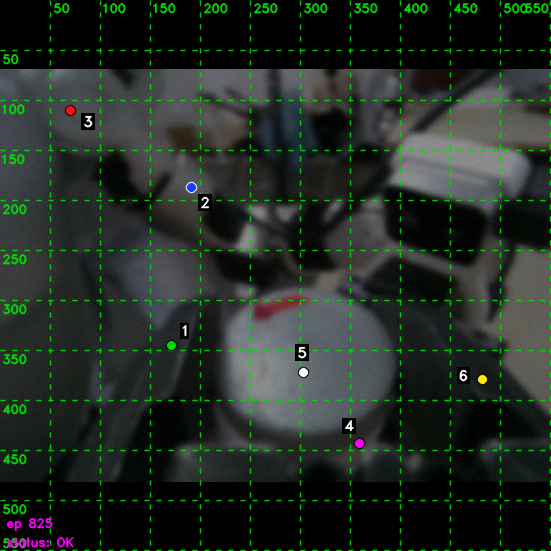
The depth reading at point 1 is 7.0 centimeters.
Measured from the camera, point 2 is 29.0 centimeters away.
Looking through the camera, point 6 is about 6.1 centimeters away.
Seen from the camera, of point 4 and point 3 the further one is point 3.
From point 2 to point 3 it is 9.9 centimeters.
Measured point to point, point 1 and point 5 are 3.1 centimeters apart.
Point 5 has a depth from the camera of 8.0 centimeters.
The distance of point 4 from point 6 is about 2.9 centimeters.
